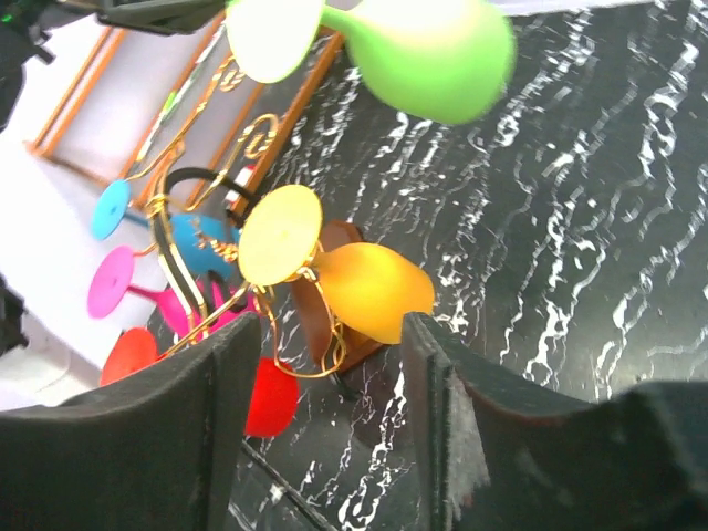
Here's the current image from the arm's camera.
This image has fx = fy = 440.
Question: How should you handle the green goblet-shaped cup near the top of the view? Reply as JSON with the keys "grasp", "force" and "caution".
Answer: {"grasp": "close the fingers around the narrow stem or the sides of the bowl", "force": "gentle but secure", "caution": "move it slowly and avoid knocking the other cups on the gold wire rack"}

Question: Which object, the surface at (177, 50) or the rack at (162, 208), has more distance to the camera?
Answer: I think the surface at (177, 50).

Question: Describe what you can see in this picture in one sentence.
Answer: Brightly coloured goblet-shaped cups, several of them hanging on a gold wire rack, are seen over a black surface with white marble-like veins, with a wooden frame behind and dark gripper fingers in the foreground.

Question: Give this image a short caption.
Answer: Colourful goblets on a gold wire rack

